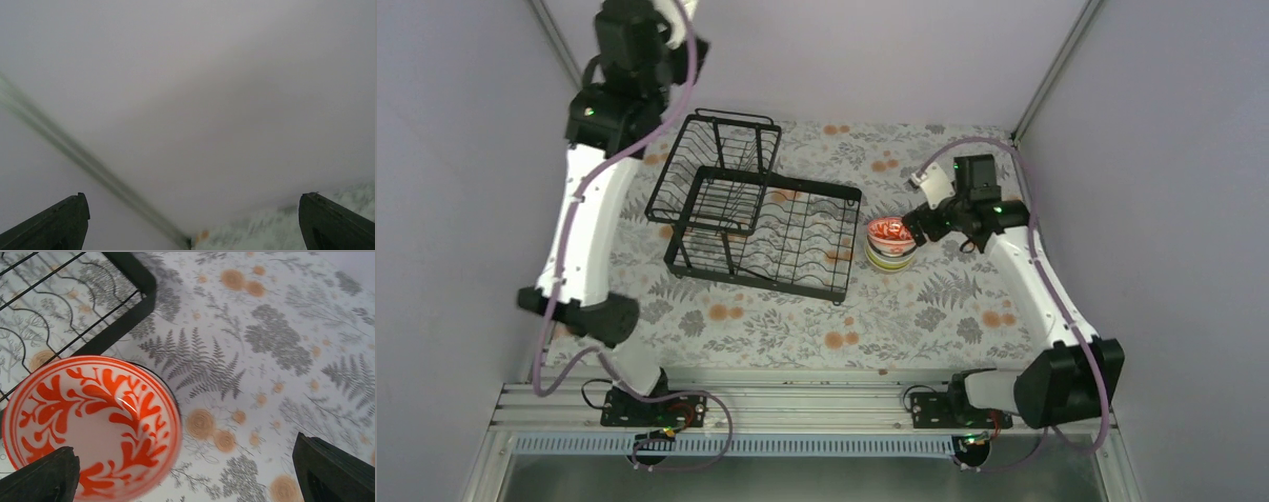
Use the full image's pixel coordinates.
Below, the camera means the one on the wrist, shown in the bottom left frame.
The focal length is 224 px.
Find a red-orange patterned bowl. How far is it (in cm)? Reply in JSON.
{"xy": [91, 423], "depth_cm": 19.4}
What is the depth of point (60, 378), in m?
0.173
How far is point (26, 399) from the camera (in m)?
0.146
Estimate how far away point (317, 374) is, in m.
0.350
